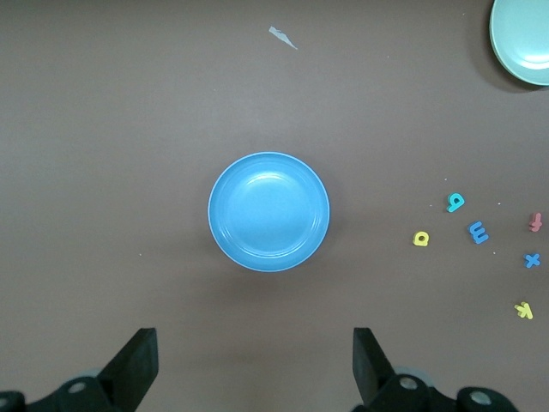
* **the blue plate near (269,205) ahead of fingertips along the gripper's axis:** 39.8 cm
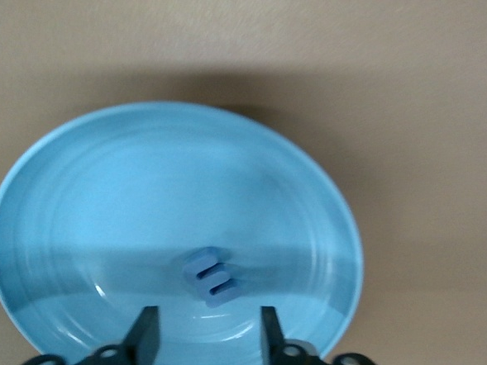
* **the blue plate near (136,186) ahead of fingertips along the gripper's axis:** 1.0 cm
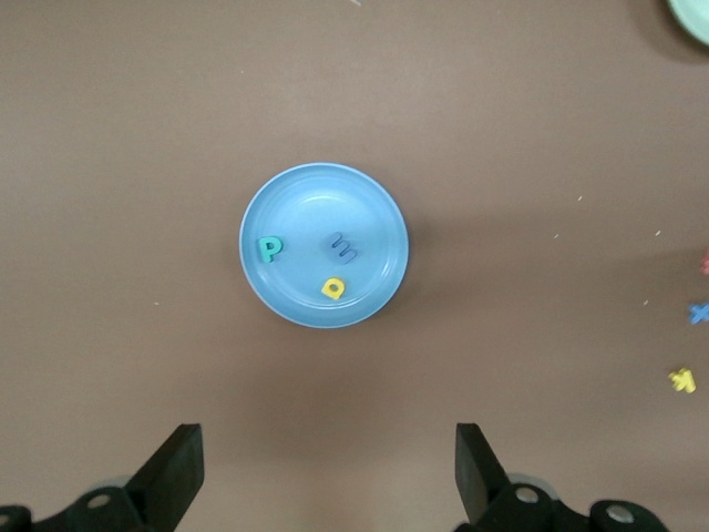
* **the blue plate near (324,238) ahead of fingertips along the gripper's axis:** 36.1 cm
